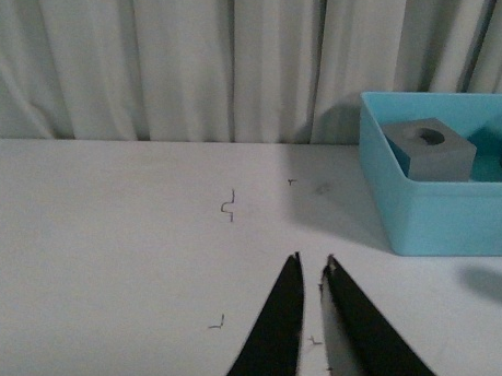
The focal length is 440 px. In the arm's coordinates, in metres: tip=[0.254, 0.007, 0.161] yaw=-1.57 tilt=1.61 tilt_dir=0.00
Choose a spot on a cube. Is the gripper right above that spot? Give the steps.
Cube: at (430, 150)
Spot straight below the gripper: below the image
Offset right in the image ≈ 0.191 m
Offset up in the image ≈ 0.372 m
Image right, in the arm's axes = (cos(yaw), sin(yaw)) = (cos(-1.57), sin(-1.57)) = (0.001, -1.000)
Image up, in the arm's axes = (-sin(yaw), cos(yaw)) = (1.000, 0.001)
Move = offset right · image right + offset up · image up = 0.191 · (0.001, -1.000) + 0.372 · (1.000, 0.001) = (0.372, -0.191) m
Target = tip + move = (0.254, 0.007) + (0.372, -0.191) = (0.626, -0.184) m
Length of the move = √(0.372² + (-0.191)²) = 0.418 m
Lined up (within 0.02 m)? 0.418 ≥ 0.02, so no
